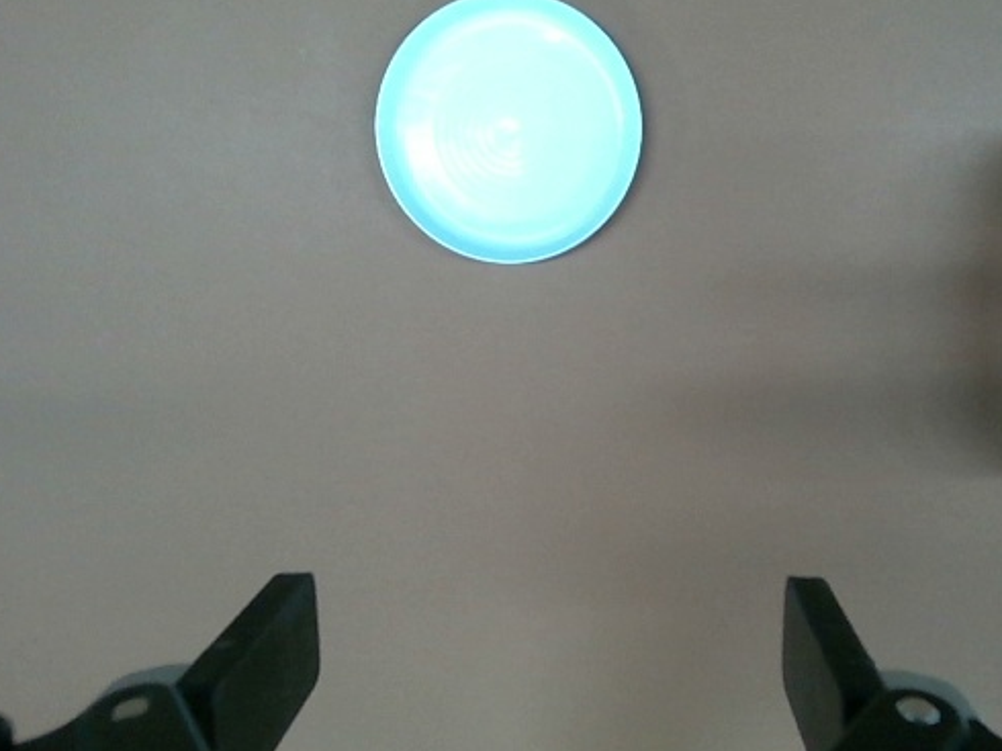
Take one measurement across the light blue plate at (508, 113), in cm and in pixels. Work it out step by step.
Actual size ≈ 18.6 cm
Opposite edges: (375, 126), (641, 126)
Size in pixels = 641 - 375 = 266 px
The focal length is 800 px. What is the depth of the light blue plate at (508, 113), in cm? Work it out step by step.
Depth = focal length × actual size / size in pixels = 800 × 18.6 / 266 = 55.9 cm
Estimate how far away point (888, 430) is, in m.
0.595
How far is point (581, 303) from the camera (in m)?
0.585
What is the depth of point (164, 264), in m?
0.586
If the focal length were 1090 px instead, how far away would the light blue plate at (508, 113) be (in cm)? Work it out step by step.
Depth = focal length × actual size / size in pixels = 1090 × 18.6 / 266 = 76.2 cm
